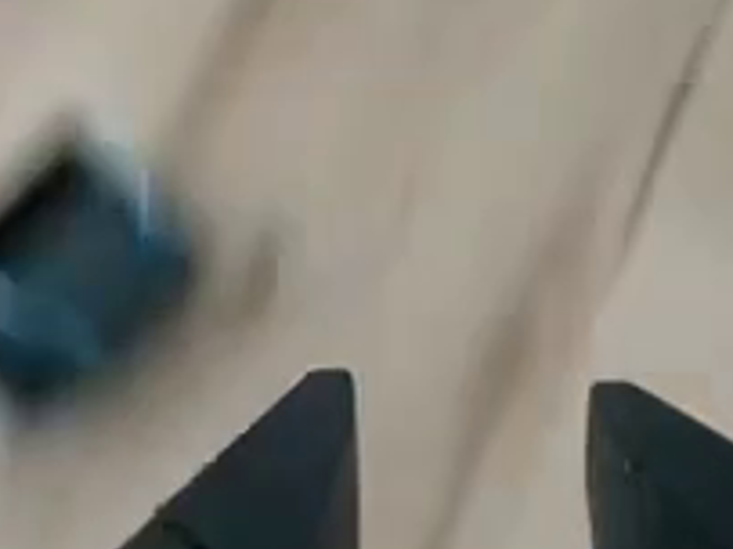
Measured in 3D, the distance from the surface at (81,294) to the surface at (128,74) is 73 mm.
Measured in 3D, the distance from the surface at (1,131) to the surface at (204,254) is 80 mm.
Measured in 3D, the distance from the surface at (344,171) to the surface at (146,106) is 65 mm.
